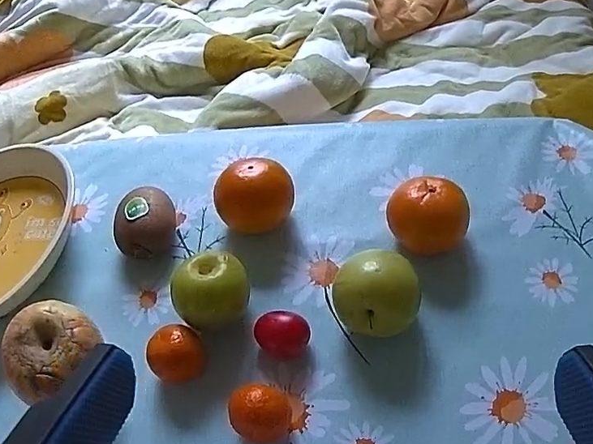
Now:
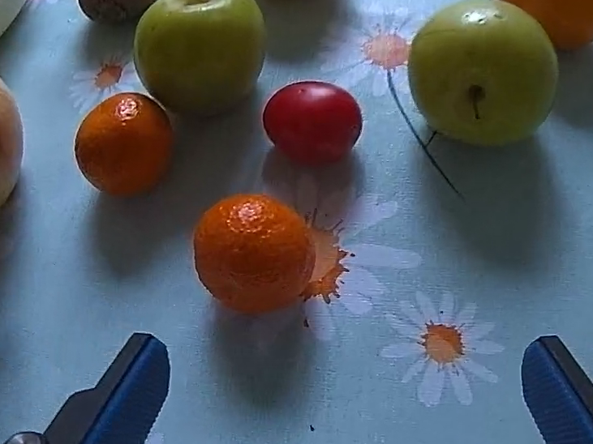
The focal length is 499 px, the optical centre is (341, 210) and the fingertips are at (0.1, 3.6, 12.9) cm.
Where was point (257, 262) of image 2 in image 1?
[263, 419]
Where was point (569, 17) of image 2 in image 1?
[438, 236]
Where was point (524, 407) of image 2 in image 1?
out of view
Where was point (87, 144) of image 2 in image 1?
[153, 357]
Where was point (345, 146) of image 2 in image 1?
[302, 347]
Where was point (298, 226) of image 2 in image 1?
[282, 396]
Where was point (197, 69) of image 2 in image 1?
[212, 310]
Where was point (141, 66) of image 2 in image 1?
[176, 305]
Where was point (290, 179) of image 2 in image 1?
[273, 367]
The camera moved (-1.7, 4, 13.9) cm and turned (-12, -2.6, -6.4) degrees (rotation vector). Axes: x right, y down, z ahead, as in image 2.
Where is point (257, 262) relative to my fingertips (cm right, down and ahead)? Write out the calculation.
In image 1: (263, 419)
Lens distortion: too large to triangulate
Estimated depth ≈ 13.3 cm
Right of the camera = (x − centre x) × depth / focal length = (257 − 341) × 13.3 / 499 = -2.2 cm
Down from the camera = (y − centre y) × depth / focal length = (262 − 210) × 13.3 / 499 = 1.4 cm
Offset = (right, down, depth) − fingertips = (-2.2, 1.4, 13.3) − (0.1, 3.6, 12.9) = (-2.3, -2.2, 0.4) cm
Is that point where the fingertips would close? no
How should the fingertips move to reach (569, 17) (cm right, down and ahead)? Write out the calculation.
In image 1: (438, 236)
Lens distortion: too large to triangulate
Estimated depth ≈ 18.3 cm
Right of the camera ≈ 9.6 cm
Down from the camera ≈ -8.2 cm
Offset = (right, down, depth) − fingertips = (9.6, -8.2, 18.3) − (0.1, 3.6, 12.9) = (9.5, -11.8, 5.4) cm
Is that point where the fingertips would close? no
